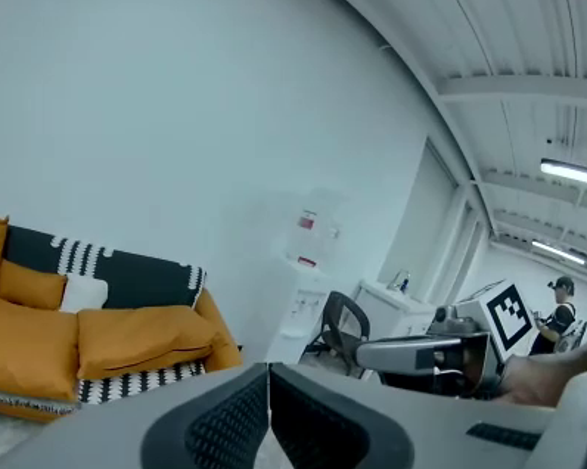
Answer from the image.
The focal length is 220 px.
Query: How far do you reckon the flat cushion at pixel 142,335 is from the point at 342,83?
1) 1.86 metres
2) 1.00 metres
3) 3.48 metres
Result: 1
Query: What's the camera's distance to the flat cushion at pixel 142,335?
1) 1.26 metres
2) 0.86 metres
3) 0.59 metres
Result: 3
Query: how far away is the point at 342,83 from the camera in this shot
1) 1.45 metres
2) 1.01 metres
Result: 1
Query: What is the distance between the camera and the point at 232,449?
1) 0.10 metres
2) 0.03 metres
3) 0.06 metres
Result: 3
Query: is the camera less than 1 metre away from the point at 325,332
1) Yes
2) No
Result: 2
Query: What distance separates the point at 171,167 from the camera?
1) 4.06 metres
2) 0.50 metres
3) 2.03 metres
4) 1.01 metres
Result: 4
